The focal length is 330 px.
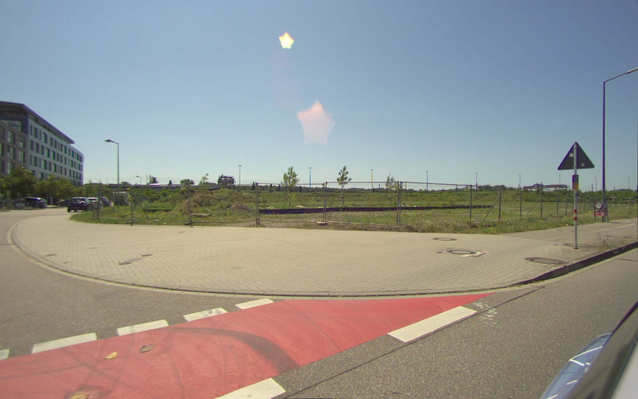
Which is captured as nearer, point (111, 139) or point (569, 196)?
point (569, 196)

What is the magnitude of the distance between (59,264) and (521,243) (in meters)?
12.0

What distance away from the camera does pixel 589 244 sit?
9349 mm

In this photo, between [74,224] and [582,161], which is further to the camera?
[74,224]

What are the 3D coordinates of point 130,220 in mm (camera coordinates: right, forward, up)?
(-9573, 17128, -1263)

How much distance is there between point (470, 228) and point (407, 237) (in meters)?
3.68

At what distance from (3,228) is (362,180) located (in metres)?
17.5

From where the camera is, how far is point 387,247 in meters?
8.82

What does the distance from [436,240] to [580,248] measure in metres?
3.50

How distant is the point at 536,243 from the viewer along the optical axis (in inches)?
376

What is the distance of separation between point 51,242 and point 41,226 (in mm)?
6706

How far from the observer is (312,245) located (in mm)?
9222

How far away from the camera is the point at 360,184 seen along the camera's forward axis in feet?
48.4

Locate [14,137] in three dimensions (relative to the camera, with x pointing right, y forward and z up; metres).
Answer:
(-64.82, 71.25, 12.15)

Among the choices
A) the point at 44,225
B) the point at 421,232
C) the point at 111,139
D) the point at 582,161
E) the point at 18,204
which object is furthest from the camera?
the point at 18,204

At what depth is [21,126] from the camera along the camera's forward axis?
77894 millimetres

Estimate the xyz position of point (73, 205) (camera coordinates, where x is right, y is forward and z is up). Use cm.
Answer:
(-2358, 3231, -97)

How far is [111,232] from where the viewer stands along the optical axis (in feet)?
45.2

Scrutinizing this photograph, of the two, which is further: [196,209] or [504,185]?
[196,209]

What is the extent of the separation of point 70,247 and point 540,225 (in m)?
18.1

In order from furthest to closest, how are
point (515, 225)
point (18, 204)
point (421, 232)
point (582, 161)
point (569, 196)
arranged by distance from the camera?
point (18, 204), point (569, 196), point (515, 225), point (421, 232), point (582, 161)

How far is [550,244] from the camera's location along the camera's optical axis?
30.9ft

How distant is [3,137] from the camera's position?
66098 mm
